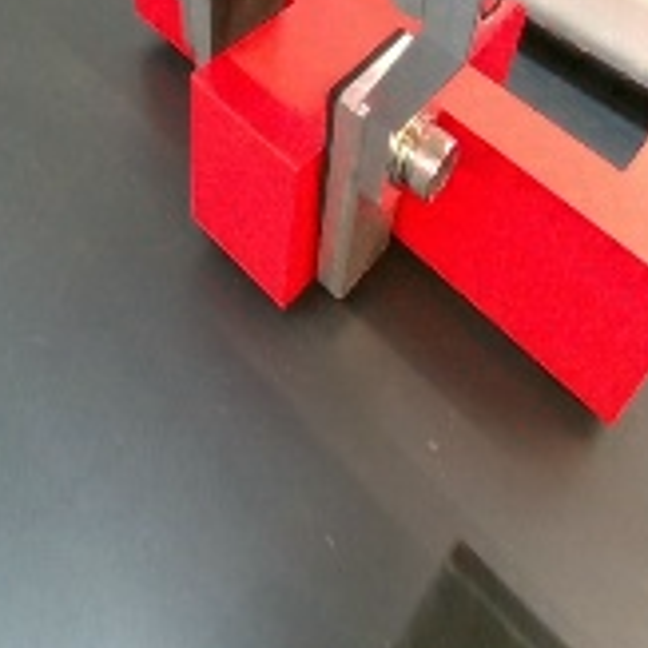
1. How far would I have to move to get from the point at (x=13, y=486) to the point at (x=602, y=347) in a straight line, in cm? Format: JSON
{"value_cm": 12.5}
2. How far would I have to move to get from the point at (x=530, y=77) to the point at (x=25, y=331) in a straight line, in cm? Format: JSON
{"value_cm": 16.4}
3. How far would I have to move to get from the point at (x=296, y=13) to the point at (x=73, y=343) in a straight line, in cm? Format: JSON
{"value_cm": 8.1}
